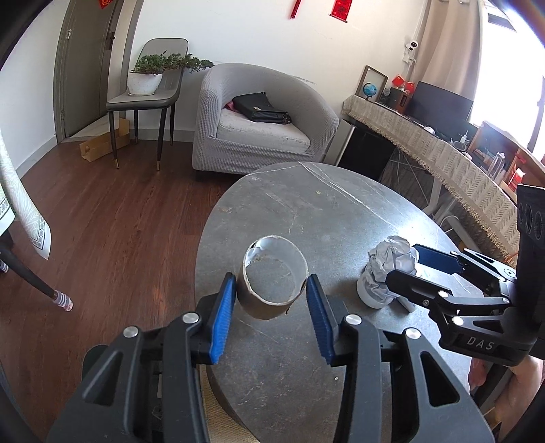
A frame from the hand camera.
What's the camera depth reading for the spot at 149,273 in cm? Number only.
64.7
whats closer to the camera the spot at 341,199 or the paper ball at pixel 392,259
paper ball at pixel 392,259
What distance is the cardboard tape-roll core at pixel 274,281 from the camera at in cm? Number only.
16.2
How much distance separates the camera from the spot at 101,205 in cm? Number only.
78.3
